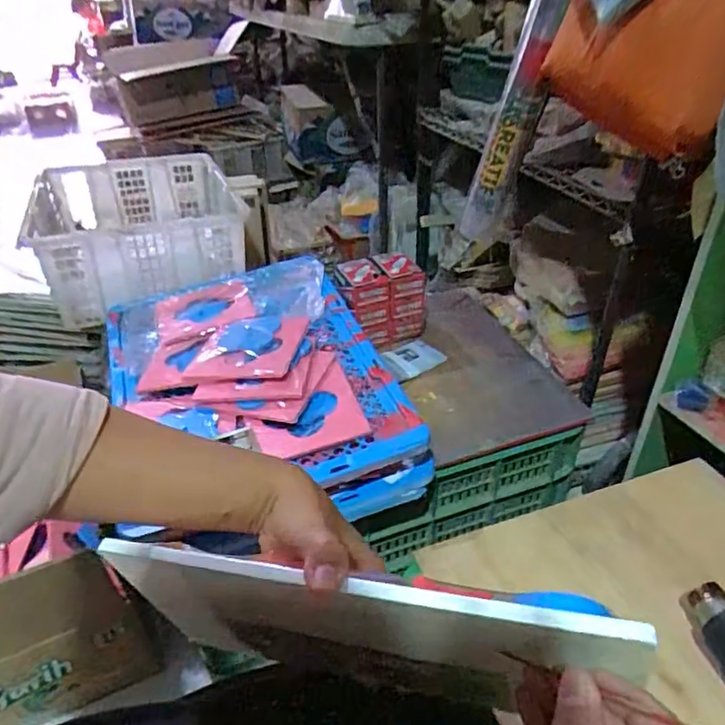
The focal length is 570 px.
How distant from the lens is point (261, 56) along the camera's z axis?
252.8 centimetres

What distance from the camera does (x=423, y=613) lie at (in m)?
0.281

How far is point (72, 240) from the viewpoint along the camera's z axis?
0.912 meters

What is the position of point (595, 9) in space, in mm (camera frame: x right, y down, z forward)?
(241, -367, 592)

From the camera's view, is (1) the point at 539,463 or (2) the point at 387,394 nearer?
(2) the point at 387,394

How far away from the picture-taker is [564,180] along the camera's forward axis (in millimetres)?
894

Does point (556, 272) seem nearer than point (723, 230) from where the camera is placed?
No

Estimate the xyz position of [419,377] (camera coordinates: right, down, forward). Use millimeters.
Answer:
(90, 24, 899)

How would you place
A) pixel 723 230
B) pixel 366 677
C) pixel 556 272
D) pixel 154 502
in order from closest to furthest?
pixel 154 502 → pixel 366 677 → pixel 723 230 → pixel 556 272

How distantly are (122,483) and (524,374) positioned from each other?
2.224 feet

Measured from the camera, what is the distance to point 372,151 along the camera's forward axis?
72.39 inches

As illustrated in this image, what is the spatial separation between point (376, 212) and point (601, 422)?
3.073ft

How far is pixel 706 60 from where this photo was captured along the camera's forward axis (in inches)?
21.44

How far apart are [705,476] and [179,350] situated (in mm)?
724

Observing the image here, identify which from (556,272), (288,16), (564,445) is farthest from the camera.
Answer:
(288,16)

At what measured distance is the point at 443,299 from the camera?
1093 mm

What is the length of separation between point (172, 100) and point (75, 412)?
6.830 feet

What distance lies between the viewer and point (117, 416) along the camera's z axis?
370 millimetres

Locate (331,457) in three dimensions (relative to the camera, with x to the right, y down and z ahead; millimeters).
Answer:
(-36, 112, 674)

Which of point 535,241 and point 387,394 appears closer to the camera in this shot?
point 387,394

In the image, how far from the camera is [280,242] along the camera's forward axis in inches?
76.86

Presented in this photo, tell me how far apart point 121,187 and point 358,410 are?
941 millimetres

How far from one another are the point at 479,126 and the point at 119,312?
79.5 centimetres
